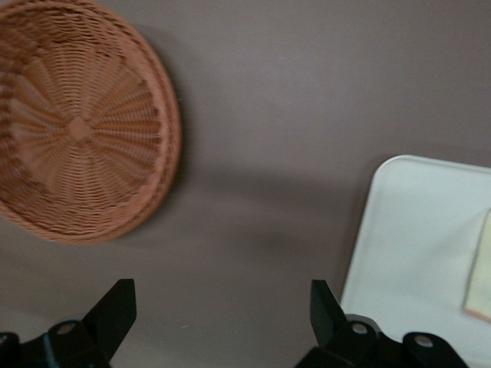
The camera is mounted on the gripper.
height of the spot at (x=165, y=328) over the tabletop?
0.000 metres.
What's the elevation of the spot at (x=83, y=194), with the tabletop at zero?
0.015 metres.
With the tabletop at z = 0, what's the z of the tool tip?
0.236 metres.
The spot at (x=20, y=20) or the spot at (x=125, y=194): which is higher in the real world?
The spot at (x=20, y=20).
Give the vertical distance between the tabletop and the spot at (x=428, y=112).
0.000 metres.
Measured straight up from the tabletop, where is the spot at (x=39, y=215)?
0.042 metres.
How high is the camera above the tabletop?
0.383 metres.
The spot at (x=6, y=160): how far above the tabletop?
0.023 metres.
